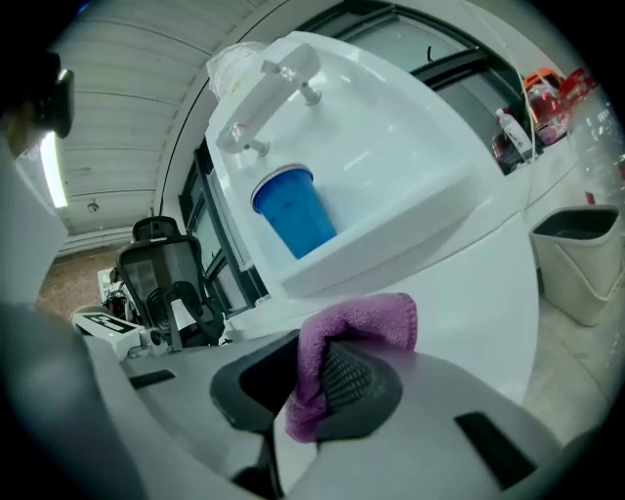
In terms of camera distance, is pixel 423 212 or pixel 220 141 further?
pixel 220 141

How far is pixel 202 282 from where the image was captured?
2.678 ft

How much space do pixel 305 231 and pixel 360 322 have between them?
0.270 ft

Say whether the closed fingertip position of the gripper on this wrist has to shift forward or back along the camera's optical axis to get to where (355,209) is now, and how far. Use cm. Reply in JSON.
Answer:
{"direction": "forward", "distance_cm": 4.3}

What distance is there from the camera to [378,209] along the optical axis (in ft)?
0.452

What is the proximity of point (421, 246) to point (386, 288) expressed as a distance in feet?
0.151

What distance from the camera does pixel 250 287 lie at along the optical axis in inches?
50.73

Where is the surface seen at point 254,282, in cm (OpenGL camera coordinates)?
(-54.9, -27.2, -132.5)

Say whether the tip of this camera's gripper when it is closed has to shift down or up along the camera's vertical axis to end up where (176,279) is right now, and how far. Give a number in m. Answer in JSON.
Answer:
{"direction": "down", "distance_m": 0.097}

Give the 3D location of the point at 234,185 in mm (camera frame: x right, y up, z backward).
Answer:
(-127, 112, -212)

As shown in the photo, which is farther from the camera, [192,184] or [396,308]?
[192,184]

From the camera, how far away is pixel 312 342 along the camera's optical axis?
8.4 centimetres

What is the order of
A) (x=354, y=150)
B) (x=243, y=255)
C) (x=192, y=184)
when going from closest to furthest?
1. (x=354, y=150)
2. (x=243, y=255)
3. (x=192, y=184)

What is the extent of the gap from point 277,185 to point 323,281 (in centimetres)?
9.4

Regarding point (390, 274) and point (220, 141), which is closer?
point (390, 274)

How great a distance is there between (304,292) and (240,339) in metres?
1.125

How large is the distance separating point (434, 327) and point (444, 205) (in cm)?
10.4

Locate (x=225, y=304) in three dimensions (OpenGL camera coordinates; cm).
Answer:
(-116.6, -67.0, -174.7)

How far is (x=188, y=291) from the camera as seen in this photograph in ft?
2.333

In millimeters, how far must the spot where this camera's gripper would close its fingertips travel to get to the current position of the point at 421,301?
100

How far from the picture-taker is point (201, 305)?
79.0cm

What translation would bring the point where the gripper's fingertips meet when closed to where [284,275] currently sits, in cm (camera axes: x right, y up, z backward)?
(-2.0, 3.2, -3.3)

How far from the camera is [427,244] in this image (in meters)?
0.097

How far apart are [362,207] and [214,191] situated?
5.834 feet

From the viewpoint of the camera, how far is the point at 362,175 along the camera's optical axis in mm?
140

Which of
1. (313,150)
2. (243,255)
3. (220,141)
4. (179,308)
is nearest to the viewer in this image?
(313,150)

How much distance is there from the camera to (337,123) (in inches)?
5.64
